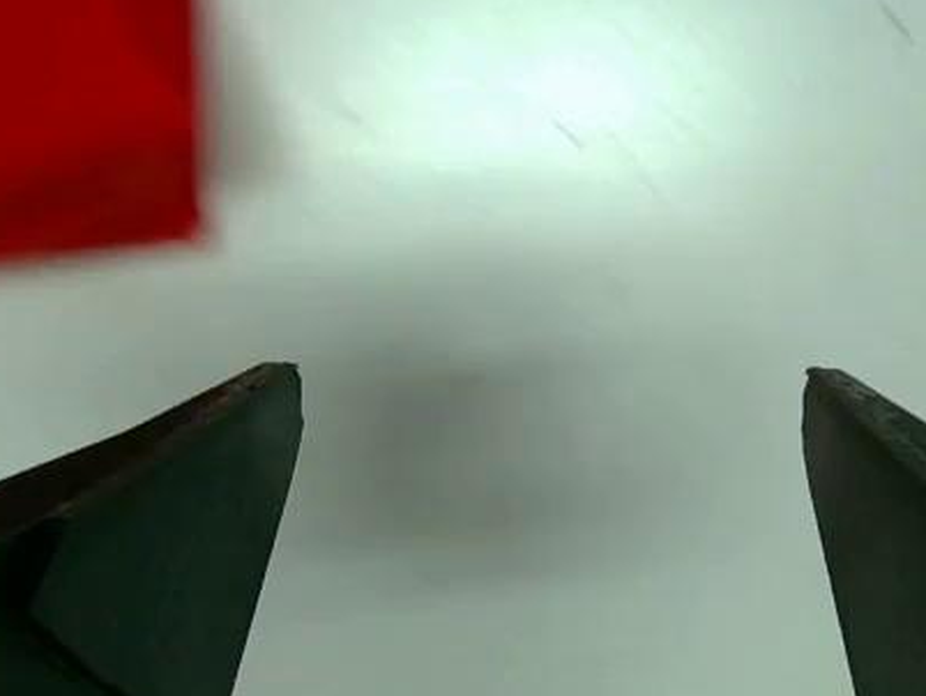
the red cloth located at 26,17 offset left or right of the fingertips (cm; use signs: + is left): 15.2
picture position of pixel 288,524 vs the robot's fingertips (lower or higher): lower
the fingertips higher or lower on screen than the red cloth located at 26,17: lower
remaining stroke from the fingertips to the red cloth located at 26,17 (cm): 13.6
